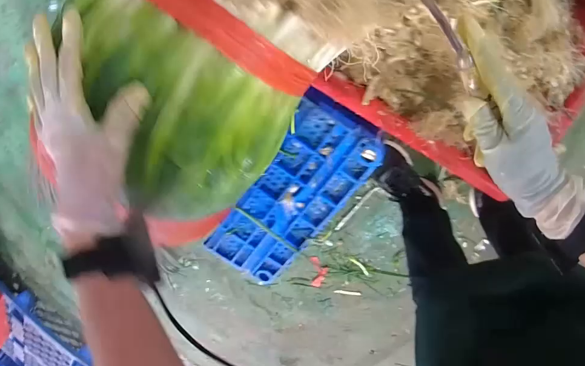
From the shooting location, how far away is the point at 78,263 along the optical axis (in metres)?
0.254

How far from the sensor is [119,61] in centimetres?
25.8

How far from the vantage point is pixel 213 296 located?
117.9 cm

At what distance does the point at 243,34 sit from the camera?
26.5 centimetres

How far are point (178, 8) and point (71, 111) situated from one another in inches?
4.59

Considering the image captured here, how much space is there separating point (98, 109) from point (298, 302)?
977 millimetres

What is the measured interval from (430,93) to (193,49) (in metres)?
0.367

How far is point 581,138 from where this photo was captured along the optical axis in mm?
709

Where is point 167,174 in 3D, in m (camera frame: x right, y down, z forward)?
(-0.102, -0.005, 0.290)

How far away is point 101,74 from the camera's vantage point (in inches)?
10.29

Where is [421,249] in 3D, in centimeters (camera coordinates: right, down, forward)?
(22.9, 12.5, 63.9)

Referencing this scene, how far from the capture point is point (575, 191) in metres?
0.243

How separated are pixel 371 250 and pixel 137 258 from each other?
76.6 centimetres

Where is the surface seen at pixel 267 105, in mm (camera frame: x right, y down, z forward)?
(-21, -65, 312)

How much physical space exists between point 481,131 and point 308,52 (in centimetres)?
16.6

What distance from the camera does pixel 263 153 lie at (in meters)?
0.370

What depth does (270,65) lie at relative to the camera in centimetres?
28.8
